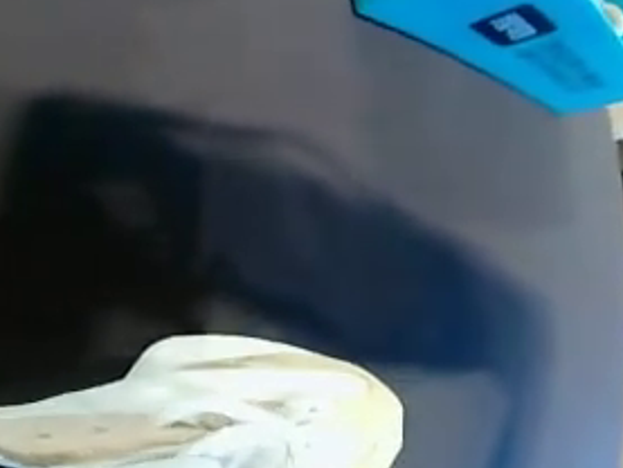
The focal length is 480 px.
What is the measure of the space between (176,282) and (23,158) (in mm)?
90

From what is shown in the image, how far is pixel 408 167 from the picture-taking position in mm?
324

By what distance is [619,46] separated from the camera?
0.328 metres

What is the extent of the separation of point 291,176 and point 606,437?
2.276 feet

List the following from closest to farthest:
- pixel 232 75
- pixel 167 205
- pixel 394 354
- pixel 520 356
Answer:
pixel 167 205
pixel 232 75
pixel 394 354
pixel 520 356

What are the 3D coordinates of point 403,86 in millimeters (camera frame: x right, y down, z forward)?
(68, -109, 332)

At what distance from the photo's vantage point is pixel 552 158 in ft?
1.635

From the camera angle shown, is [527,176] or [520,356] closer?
[520,356]

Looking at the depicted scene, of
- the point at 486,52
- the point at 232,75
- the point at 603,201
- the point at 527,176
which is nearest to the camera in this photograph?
the point at 232,75

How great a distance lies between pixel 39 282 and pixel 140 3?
0.147 meters

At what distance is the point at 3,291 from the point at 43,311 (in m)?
0.020

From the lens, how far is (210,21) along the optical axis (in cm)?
23.8

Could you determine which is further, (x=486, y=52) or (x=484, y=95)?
(x=484, y=95)

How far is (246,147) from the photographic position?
0.243 m

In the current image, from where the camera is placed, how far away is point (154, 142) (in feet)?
0.694

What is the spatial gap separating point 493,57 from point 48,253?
37.5cm

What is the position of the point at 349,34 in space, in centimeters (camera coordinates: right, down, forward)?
(2.8, -13.7, 30.4)

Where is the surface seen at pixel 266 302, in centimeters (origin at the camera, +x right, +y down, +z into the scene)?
(-2.3, 3.5, 24.0)

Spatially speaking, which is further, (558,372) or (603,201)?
(603,201)

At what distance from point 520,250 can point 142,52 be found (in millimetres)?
364

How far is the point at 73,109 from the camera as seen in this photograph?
0.188 m

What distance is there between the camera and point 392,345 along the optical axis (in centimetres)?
29.5

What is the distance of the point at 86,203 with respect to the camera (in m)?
0.188
